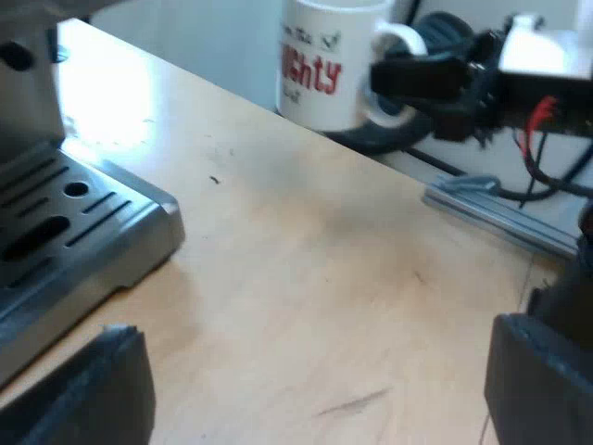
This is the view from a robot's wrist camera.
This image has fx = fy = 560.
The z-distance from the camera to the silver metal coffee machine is 41.1 centimetres.
